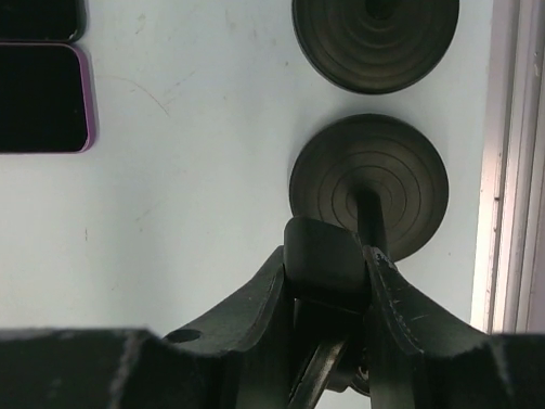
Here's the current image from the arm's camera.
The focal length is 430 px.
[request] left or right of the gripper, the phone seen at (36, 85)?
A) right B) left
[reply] B
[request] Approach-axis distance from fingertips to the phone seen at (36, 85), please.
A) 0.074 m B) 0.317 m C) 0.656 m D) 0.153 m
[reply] D
